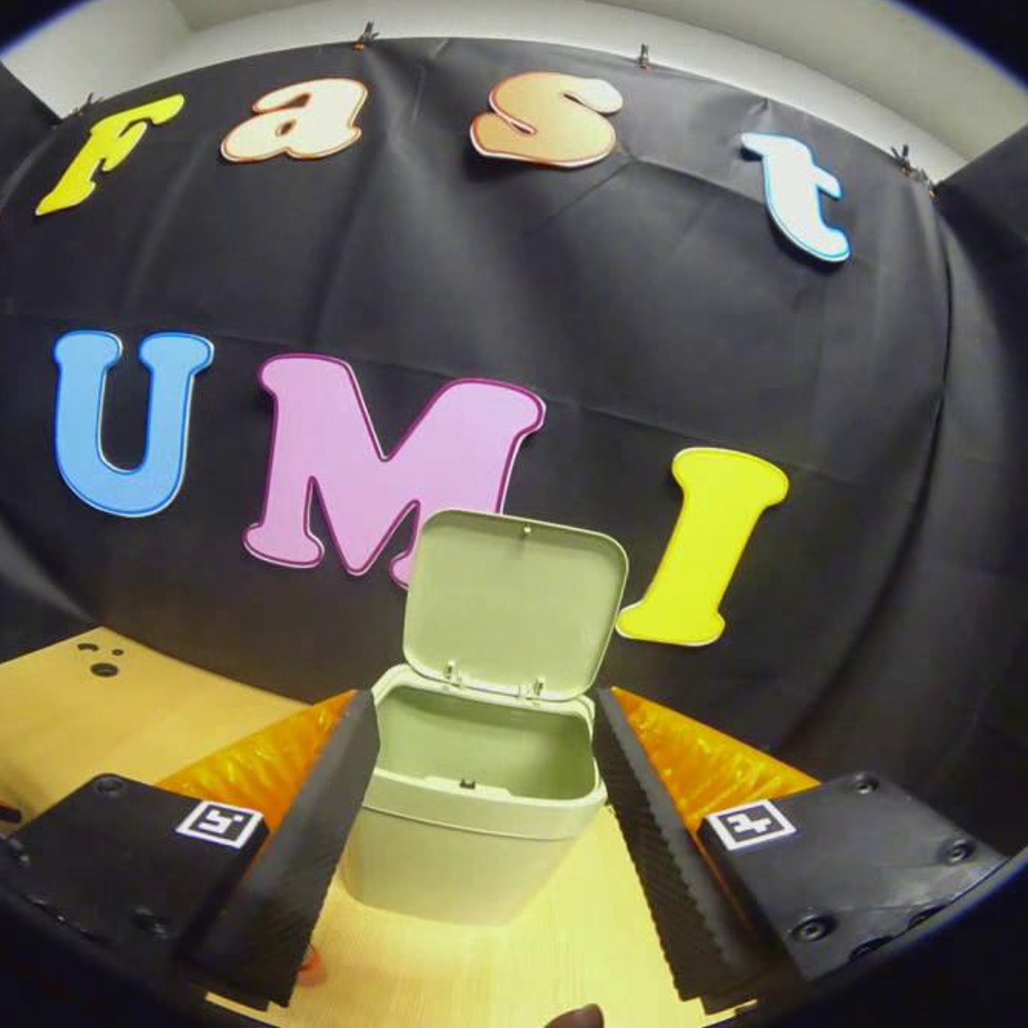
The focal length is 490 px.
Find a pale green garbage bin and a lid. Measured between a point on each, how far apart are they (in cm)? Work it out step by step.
Pale green garbage bin: at (482, 799), depth: about 25.5 cm
Lid: at (517, 579), depth: about 43.6 cm
Gap in the image plane: about 13.5 cm
Depth gap = 43.6 - 25.5 = 18.1 cm
Distance = sqrt(gap in the image plane^2 + depth gap^2) = sqrt(13.5^2 + 18.1^2) = 22.6 cm
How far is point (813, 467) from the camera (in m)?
0.540
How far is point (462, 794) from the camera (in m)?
0.257
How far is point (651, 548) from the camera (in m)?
0.579
